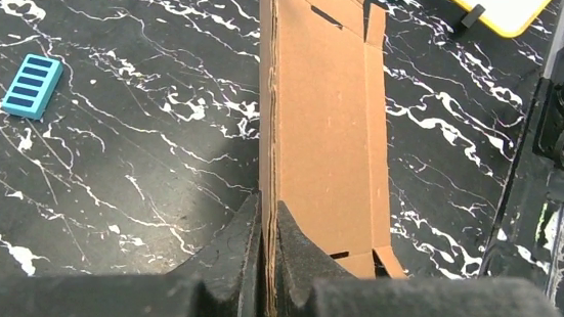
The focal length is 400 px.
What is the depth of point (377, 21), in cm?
39.2
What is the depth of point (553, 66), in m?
0.542
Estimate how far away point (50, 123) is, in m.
0.355
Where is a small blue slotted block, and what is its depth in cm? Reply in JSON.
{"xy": [31, 85], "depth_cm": 35.1}
